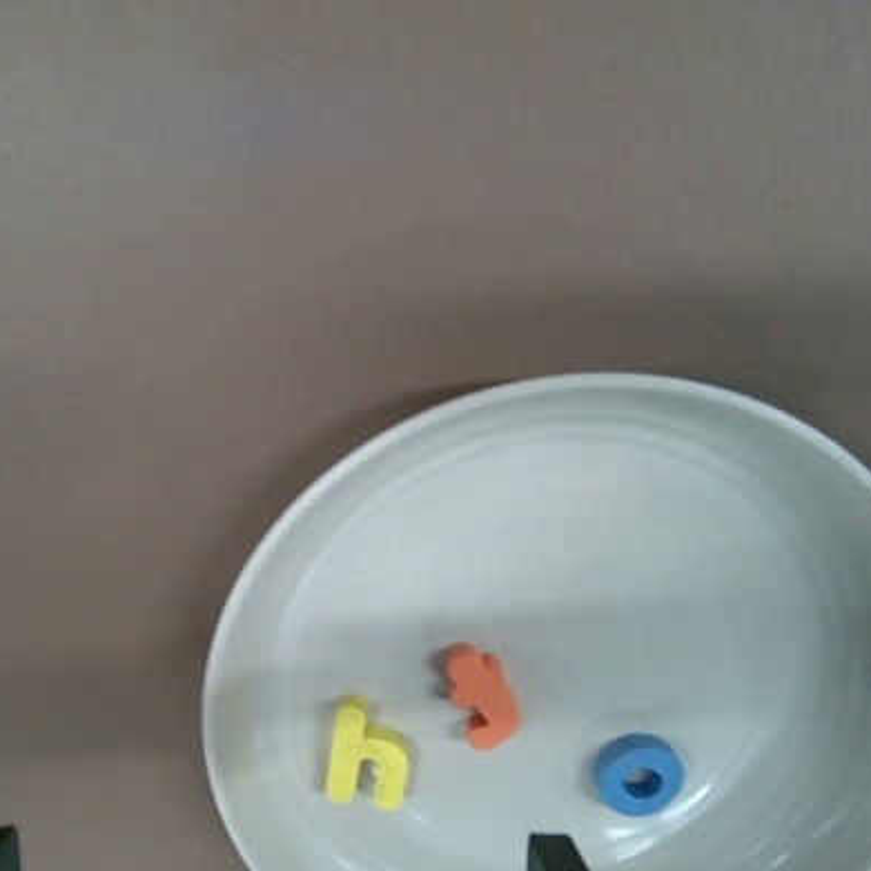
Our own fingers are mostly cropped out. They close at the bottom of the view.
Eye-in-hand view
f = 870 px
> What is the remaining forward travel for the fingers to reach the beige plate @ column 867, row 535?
Looks like 5.7 cm.
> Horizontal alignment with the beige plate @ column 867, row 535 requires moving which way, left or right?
Looks like right.
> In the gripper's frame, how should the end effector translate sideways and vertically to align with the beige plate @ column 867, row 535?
It's 14.5 cm to the right and 5.4 cm up.
